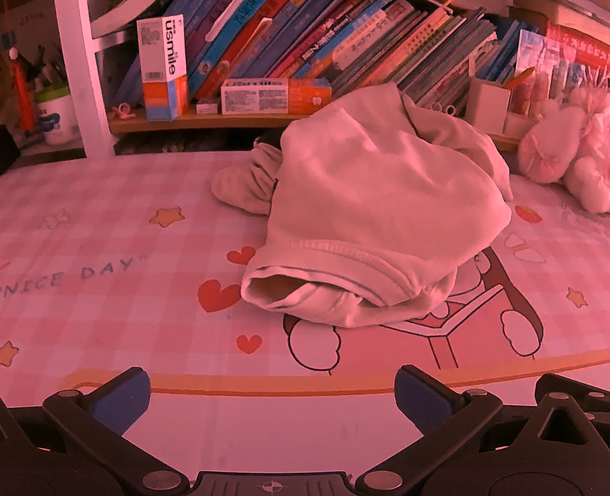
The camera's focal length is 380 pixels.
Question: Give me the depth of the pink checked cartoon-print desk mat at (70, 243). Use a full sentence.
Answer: The estimated depth of the pink checked cartoon-print desk mat at (70, 243) from the camera is 315mm.

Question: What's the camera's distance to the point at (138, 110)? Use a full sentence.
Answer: From where the picture was taken, the point at (138, 110) is about 496mm away.

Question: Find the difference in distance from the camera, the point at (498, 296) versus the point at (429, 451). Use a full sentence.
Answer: The extra depth of the point at (498, 296) over the point at (429, 451) is 218mm.

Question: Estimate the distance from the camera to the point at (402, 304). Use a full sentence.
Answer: The camera is separated from the point at (402, 304) by 267mm.

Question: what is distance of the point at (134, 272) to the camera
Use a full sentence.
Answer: In this image, the depth of the point at (134, 272) is roughly 288mm.

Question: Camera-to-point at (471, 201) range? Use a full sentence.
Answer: Measured from the camera, the point at (471, 201) is 282mm away.

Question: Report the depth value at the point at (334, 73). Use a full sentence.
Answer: From the lens, the point at (334, 73) is about 512mm away.

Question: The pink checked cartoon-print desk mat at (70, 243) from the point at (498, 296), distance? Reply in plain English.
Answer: Straight-line distance, the pink checked cartoon-print desk mat at (70, 243) to the point at (498, 296): 389mm.

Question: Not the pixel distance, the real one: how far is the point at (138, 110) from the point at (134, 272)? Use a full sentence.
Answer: The segment joining the point at (138, 110) and the point at (134, 272) has a length of 323mm.

